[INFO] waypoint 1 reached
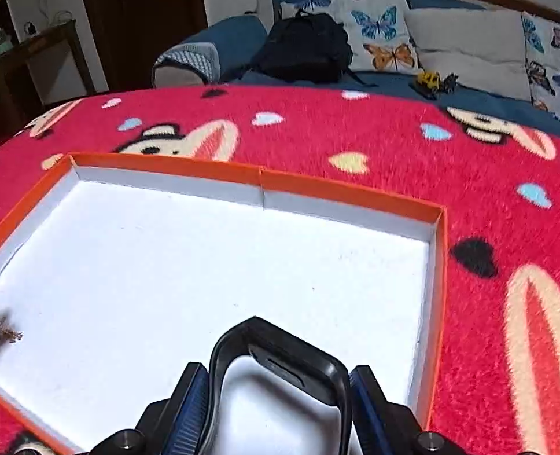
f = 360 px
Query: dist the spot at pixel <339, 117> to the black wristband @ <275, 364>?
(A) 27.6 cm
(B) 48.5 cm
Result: A
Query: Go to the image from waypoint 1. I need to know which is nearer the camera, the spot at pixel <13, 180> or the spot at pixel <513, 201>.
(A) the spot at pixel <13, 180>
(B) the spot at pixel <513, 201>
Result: B
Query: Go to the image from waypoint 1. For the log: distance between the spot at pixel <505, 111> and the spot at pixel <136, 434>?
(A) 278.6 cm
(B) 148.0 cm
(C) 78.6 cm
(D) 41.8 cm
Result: B
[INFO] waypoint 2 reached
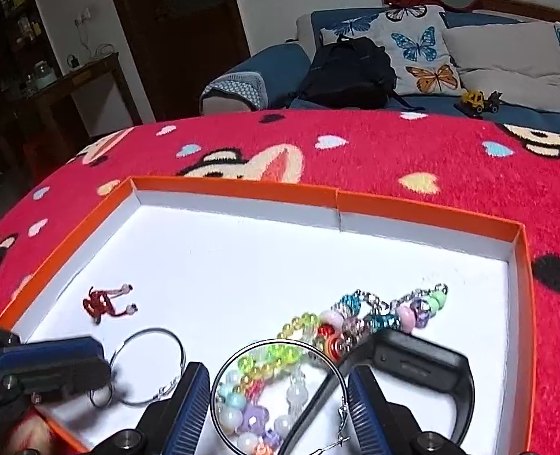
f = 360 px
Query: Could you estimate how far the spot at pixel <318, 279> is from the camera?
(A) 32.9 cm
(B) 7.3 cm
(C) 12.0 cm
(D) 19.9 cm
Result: D
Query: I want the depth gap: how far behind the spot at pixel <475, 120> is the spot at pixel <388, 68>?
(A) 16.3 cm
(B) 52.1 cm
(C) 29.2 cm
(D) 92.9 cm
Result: D
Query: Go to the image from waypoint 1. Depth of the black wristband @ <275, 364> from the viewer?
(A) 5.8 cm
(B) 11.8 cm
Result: B
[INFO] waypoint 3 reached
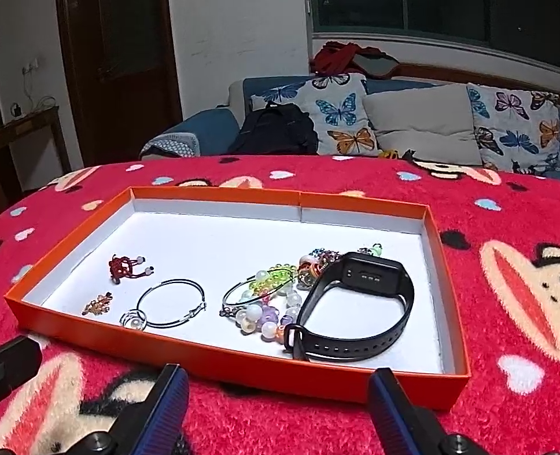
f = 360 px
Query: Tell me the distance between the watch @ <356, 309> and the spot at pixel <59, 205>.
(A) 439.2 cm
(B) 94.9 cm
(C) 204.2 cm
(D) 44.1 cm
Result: D
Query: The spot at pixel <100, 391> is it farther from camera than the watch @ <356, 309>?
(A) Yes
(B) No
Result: B
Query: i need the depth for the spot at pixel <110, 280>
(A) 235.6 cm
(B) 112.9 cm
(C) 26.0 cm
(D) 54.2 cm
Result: C
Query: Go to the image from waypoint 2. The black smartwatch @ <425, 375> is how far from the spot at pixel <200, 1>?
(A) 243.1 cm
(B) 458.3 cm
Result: A
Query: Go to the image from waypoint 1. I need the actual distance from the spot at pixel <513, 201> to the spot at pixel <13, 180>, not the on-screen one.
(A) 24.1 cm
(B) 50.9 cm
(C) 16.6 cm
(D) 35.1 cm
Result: B
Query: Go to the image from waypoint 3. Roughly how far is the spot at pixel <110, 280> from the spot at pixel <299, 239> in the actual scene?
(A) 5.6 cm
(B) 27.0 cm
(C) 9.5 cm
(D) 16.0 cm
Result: D
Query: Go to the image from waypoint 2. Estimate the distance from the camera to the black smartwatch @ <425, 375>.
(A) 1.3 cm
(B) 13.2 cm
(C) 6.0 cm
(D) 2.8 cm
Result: B
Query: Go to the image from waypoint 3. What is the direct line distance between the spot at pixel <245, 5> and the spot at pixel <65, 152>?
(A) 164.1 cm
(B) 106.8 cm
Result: A
